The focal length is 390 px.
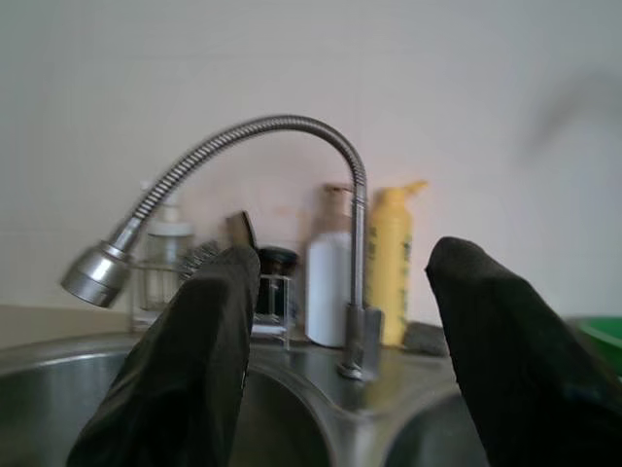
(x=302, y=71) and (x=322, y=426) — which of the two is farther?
(x=302, y=71)

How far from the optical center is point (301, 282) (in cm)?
47.8

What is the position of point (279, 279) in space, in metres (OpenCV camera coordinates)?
(-0.037, 0.059, 0.456)

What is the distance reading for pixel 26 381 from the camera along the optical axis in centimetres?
39.2

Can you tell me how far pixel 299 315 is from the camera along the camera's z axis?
18.64 inches

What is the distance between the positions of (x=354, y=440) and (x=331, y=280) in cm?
17.8

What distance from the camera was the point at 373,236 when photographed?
464 mm

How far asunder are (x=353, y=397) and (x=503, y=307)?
332 mm

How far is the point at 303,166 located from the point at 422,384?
0.930 feet

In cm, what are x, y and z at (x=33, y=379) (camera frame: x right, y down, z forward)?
(-27.9, 15.2, 39.5)

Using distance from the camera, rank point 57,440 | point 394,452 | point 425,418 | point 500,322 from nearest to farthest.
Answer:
point 500,322 → point 394,452 → point 425,418 → point 57,440

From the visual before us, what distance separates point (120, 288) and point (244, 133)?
157mm

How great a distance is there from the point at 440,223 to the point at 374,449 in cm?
28.2

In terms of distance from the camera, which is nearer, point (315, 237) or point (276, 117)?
point (276, 117)

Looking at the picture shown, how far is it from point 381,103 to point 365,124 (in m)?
0.031

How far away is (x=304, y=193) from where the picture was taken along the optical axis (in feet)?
1.644

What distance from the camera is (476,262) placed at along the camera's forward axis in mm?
87

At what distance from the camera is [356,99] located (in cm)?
48.8

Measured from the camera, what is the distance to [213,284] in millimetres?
74

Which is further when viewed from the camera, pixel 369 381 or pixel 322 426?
pixel 369 381

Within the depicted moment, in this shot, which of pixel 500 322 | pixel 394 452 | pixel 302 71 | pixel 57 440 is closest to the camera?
pixel 500 322

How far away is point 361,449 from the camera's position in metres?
0.294

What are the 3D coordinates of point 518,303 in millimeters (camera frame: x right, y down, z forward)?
(36, 13, 68)
